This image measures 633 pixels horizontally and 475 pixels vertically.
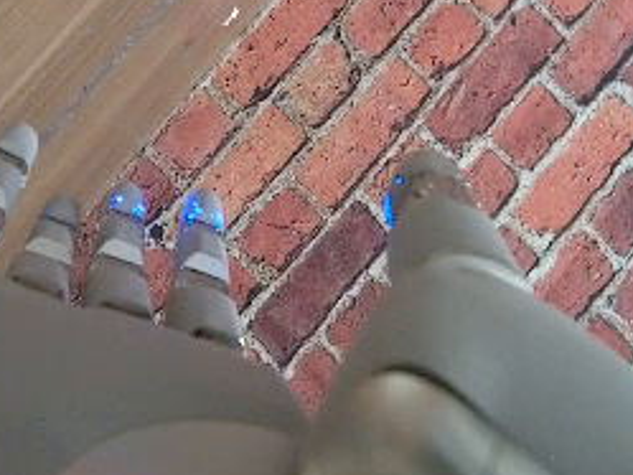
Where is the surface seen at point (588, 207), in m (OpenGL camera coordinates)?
(0.287, 0.037, -0.721)

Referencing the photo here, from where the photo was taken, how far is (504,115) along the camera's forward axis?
700 mm

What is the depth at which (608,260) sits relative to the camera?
0.72 metres

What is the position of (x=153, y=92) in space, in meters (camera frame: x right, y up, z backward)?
(-0.148, 0.122, -0.488)

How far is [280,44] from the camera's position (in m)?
0.64

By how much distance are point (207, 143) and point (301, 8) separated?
182 mm

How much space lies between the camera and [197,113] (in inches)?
24.29

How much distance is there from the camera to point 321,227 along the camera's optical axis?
0.65 metres

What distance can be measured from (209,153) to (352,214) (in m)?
0.17

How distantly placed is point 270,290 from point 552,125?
0.36 m

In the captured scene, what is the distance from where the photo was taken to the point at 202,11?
442 millimetres

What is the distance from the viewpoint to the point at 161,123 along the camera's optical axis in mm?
601

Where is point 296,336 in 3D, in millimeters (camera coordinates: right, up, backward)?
(-29, -97, -637)

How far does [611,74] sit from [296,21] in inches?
14.30

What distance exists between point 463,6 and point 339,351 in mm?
392

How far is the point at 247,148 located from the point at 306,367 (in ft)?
0.75

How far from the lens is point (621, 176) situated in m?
0.73

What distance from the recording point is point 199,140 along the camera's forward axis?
24.28 inches
